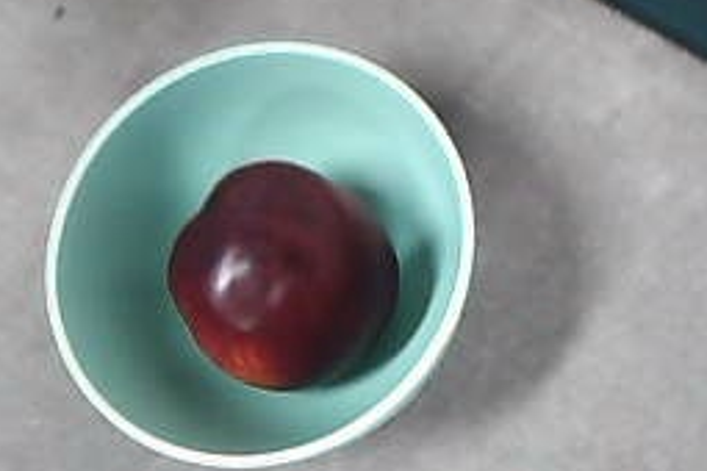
depth reading for the plum: 325 millimetres
the plum physical width: 58 millimetres
the bowl depth estimate: 351 millimetres
